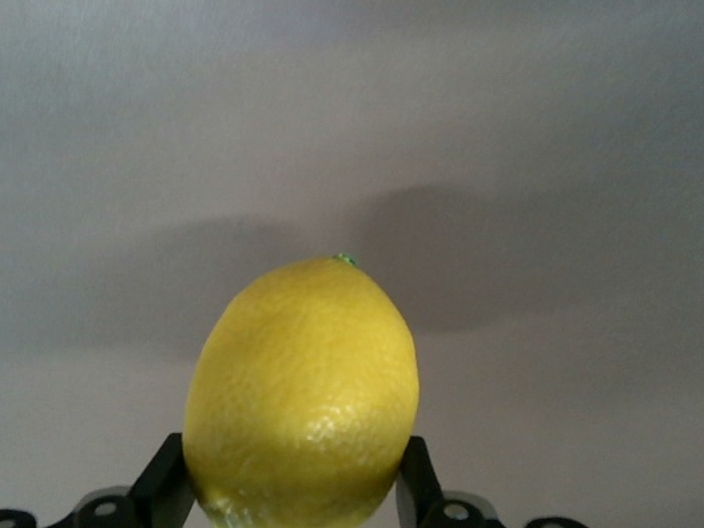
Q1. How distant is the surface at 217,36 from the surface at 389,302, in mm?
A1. Approx. 113 mm.

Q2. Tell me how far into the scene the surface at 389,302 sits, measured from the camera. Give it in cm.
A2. Approx. 15.8 cm.

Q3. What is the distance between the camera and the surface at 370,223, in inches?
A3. Approx. 8.6 in.

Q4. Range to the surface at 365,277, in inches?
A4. Approx. 6.3 in.

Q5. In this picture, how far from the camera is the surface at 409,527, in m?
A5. Approx. 0.131 m.

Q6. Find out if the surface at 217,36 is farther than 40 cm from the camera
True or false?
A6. False.

